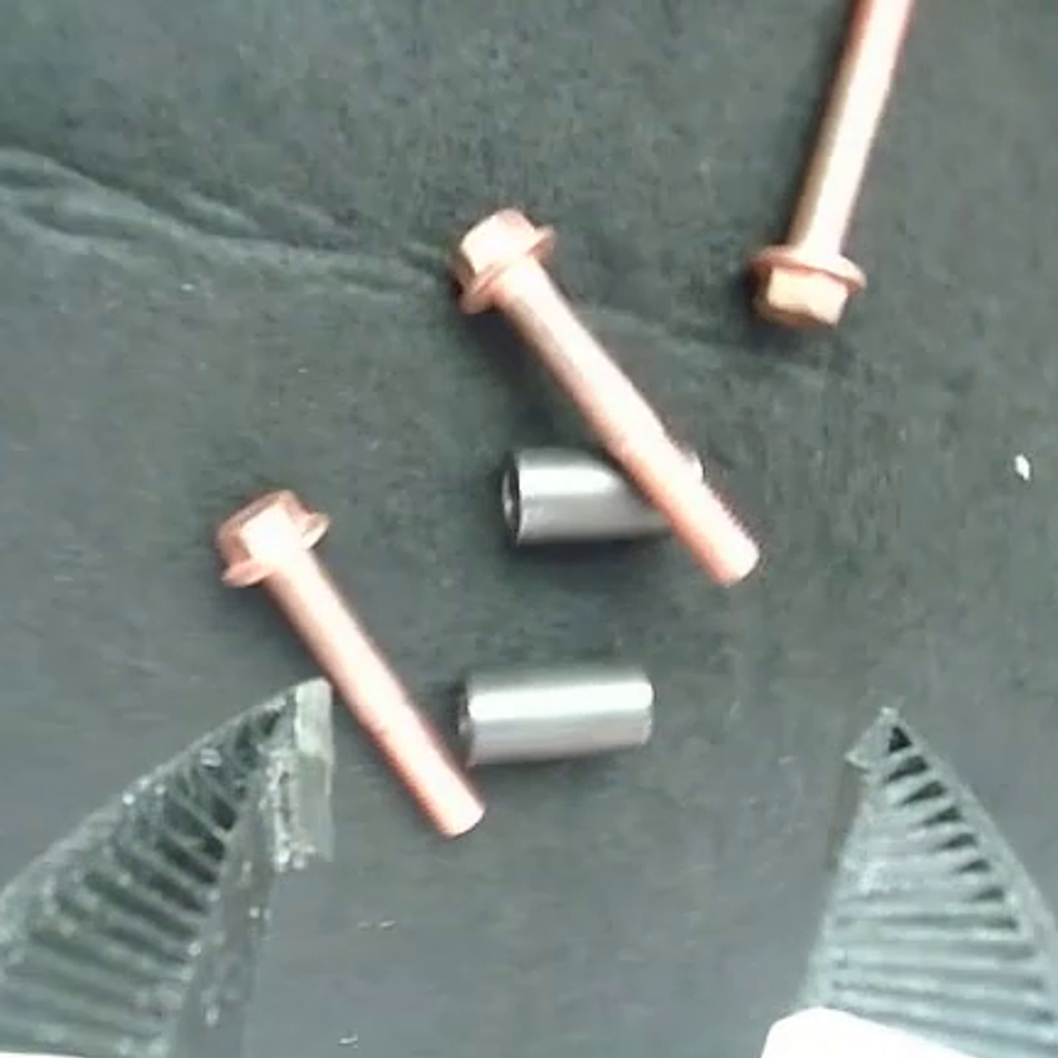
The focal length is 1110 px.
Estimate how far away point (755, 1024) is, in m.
0.23
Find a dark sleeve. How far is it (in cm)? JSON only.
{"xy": [557, 716], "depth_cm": 20.4}
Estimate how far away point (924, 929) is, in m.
0.09
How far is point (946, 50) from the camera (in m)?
0.20
